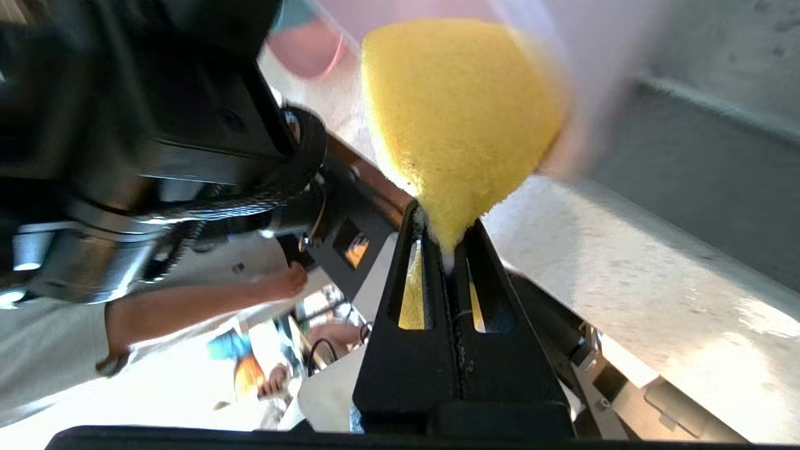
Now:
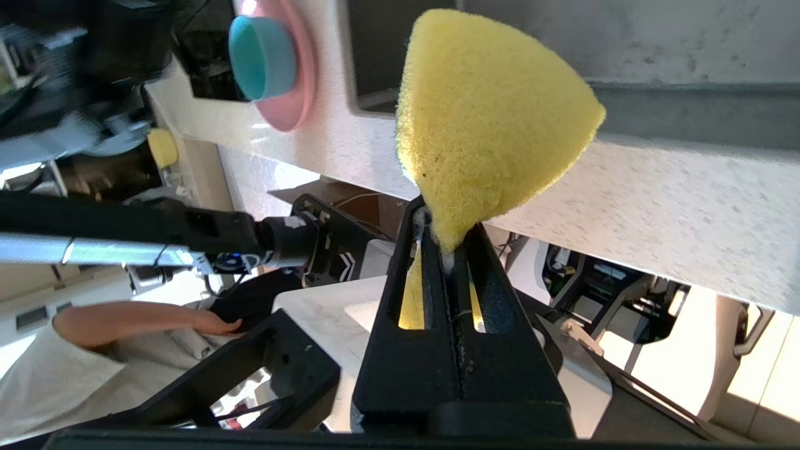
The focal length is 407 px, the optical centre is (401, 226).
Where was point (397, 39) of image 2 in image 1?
out of view
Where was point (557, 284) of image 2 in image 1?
hidden
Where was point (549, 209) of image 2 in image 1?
[675, 340]
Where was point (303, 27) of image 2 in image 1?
out of view
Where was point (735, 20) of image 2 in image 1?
out of view
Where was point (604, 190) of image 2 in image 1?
[783, 372]
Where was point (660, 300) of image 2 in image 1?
hidden
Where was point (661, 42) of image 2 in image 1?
out of view
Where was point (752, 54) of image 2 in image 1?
out of view
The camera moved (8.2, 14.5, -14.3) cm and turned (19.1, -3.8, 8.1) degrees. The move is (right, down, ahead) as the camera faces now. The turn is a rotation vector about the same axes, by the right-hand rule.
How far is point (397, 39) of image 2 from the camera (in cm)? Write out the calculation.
In image 1: out of view, so can't triangulate
Depth ≈ 55.7 cm
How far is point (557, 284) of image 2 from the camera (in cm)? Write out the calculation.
In image 1: hidden, so can't triangulate
Depth ≈ 112.6 cm
